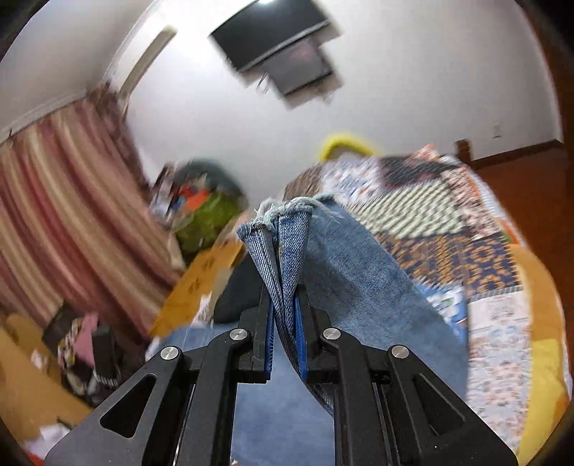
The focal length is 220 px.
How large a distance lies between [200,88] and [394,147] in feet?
5.069

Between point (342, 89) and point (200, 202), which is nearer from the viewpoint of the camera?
point (342, 89)

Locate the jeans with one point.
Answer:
(283, 229)

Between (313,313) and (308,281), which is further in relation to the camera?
(308,281)

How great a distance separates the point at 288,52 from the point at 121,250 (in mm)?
1880

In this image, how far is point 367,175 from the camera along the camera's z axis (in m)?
0.648

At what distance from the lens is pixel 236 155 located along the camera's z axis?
1.703 meters

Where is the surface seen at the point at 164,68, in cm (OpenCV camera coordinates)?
(-101.2, -148.8, 130.3)

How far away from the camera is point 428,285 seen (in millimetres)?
280

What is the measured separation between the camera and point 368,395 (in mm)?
47

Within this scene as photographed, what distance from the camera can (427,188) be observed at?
44.6 centimetres

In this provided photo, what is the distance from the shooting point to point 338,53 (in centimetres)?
99.3

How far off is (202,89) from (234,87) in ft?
0.978

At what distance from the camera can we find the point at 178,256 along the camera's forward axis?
1780 mm

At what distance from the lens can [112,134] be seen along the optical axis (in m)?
1.554

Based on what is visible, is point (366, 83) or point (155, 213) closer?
point (366, 83)

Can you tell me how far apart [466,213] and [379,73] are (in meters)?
1.222

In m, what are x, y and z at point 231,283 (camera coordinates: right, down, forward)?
(-0.114, 0.103, 0.502)
